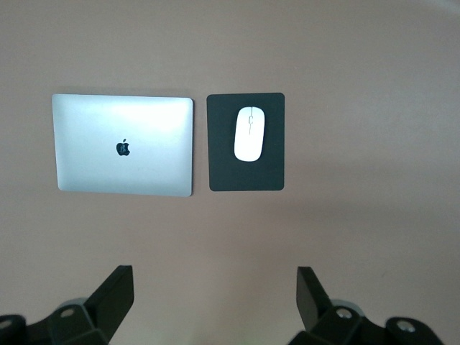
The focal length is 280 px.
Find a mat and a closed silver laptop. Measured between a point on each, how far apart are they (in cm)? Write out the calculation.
Mat: pixel (223, 172), depth ≈ 61.2 cm
Closed silver laptop: pixel (122, 144), depth ≈ 60.2 cm
Difference across the image ≈ 22.8 cm
Depth difference = 61.2 − 60.2 = 1.0 cm
Total distance = √(difference across the image² + depth difference²) = √(22.8² + 1.0²) = 22.8 cm
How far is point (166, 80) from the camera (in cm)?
58.4
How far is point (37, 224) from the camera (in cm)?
64.6
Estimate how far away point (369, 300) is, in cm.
65.1
